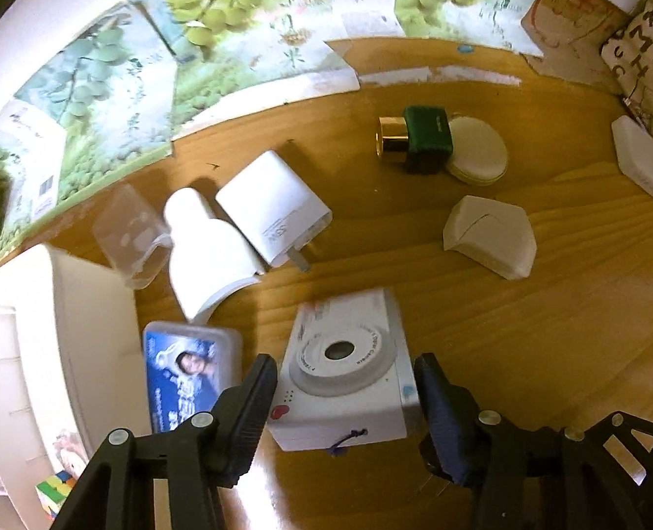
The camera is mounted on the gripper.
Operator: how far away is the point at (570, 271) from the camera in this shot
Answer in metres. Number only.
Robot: 0.175
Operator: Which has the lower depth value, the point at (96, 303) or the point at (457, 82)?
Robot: point at (96, 303)
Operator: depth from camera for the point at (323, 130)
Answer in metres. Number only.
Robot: 0.197
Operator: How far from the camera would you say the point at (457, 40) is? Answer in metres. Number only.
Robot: 0.204
